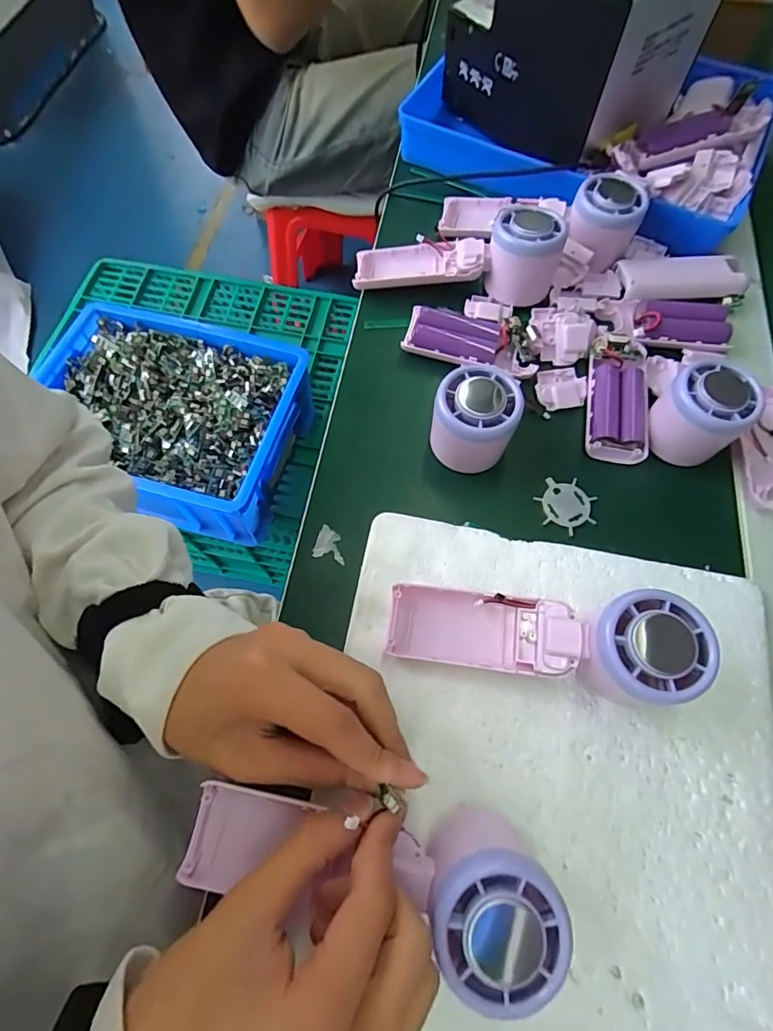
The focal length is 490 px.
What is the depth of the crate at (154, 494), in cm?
70.2
